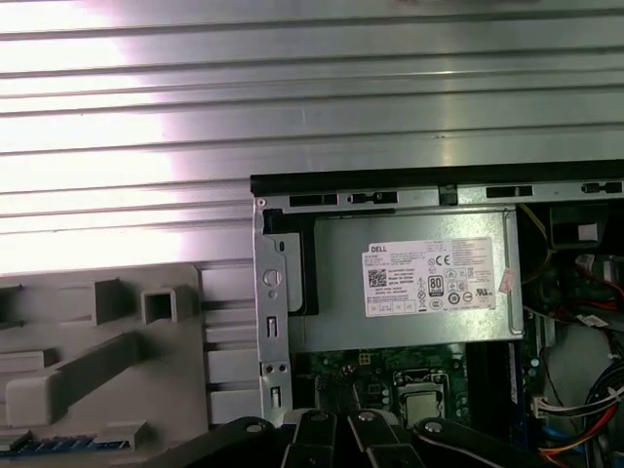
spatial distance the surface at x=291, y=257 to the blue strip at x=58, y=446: 312 millimetres
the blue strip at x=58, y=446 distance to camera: 347 millimetres
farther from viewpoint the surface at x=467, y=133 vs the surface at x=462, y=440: the surface at x=467, y=133
